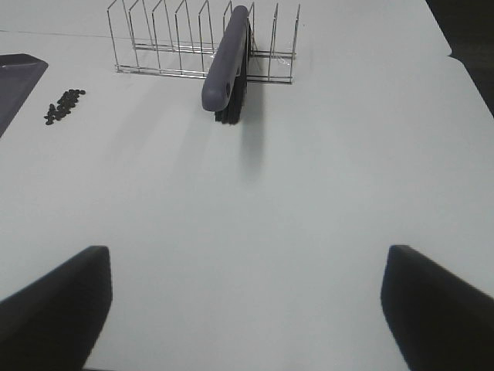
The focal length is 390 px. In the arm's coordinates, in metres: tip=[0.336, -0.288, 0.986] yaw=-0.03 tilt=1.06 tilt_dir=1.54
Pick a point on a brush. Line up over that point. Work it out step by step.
Brush: at (224, 62)
Where the gripper would land: below the picture
Gap right in the picture ≈ -0.019 m
Gap up in the picture ≈ 0.333 m
Picture right, in the arm's axes = (cos(yaw), sin(yaw)) = (cos(-0.03), sin(-0.03)) = (1.000, -0.030)
Picture up, in the arm's axes = (-sin(yaw), cos(yaw)) = (0.030, 1.000)
Move = gap right * picture right + gap up * picture up = -0.019 * (1.000, -0.030) + 0.333 * (0.030, 1.000) = (-0.009, 0.334) m
New position = tip + move = (0.336, -0.288) + (-0.009, 0.334) = (0.327, 0.046) m
Distance to move = sqrt((-0.009)^2 + 0.334^2) = 0.334 m
Lined up already (within 0.02 m)? 0.334 >= 0.02, so no
